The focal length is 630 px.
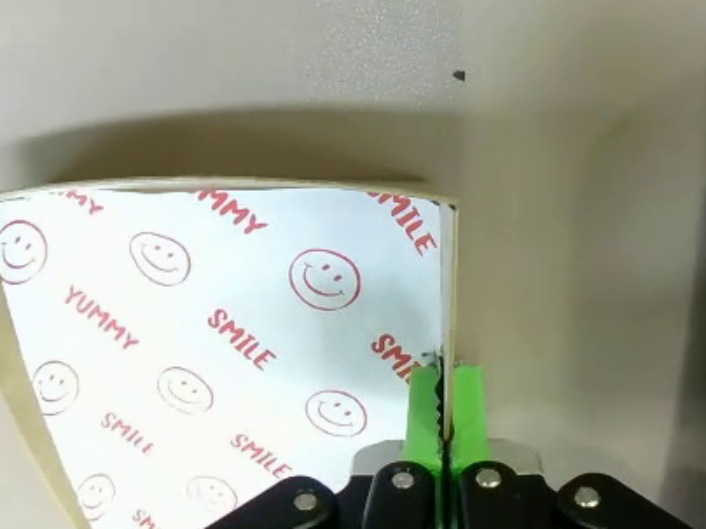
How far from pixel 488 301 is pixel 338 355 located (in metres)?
0.040

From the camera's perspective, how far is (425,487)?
0.101 m

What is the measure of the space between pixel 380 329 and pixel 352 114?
5.2 centimetres

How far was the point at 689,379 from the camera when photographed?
14.5 centimetres

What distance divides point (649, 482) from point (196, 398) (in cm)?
13.4

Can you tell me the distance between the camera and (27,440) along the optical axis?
17.3 cm

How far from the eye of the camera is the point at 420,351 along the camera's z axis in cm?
15.6

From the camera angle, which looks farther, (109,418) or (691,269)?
(109,418)

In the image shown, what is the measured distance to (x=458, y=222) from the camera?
13.9 cm

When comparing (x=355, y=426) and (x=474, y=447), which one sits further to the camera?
(x=355, y=426)

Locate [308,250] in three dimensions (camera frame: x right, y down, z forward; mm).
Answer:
(-10, -3, 145)

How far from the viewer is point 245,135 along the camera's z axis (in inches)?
5.56

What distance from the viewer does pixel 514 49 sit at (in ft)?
0.390

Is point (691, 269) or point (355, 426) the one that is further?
point (355, 426)

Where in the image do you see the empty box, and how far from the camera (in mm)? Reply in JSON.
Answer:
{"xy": [207, 343], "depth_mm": 165}

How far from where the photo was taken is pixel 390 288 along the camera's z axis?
0.483 feet

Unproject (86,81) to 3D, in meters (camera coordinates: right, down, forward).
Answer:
(-0.067, -0.044, 0.144)

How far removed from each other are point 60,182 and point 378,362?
9.8 cm
